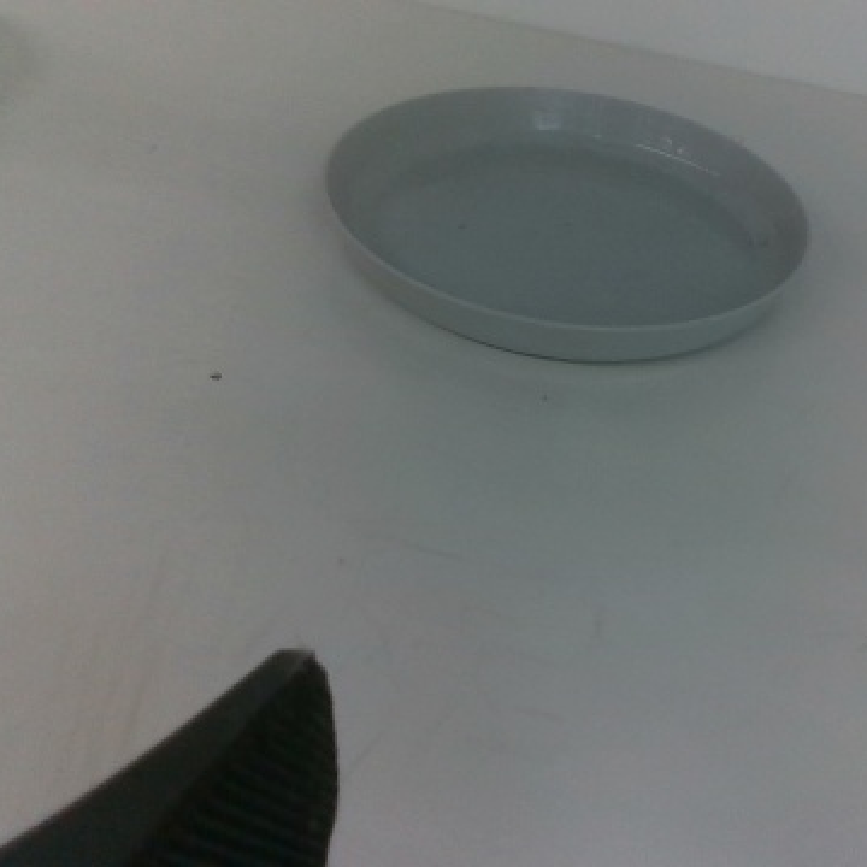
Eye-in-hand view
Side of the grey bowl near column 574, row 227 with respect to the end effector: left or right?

left

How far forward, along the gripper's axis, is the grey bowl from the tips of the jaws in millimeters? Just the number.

335

